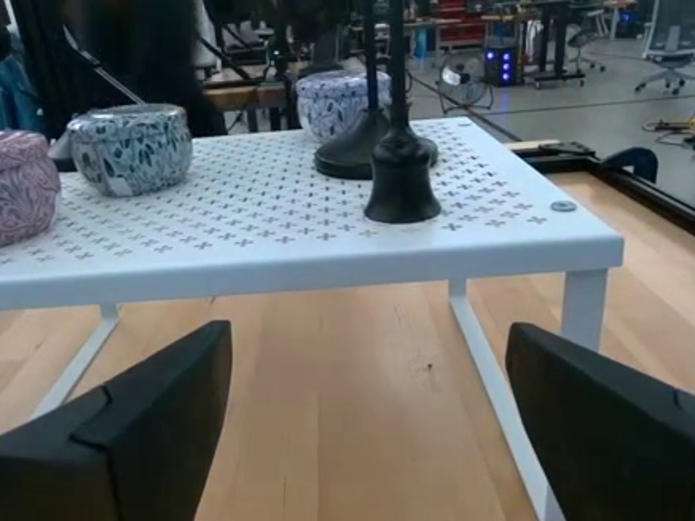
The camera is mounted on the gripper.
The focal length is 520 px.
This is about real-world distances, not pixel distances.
The segment joining the spot at pixel (400, 446) and the spot at pixel (563, 15) has a length of 584 centimetres.
The depth of the spot at pixel (298, 413) is 34 centimetres.
Looking through the camera, the spot at pixel (563, 15) is about 513 centimetres away.
Taking depth into account, the spot at pixel (98, 187) and the spot at pixel (298, 413) are 18 centimetres apart.
Seen from the camera, the spot at pixel (400, 446) lies at a depth of 31 centimetres.
The depth of the spot at pixel (98, 187) is 26 centimetres.
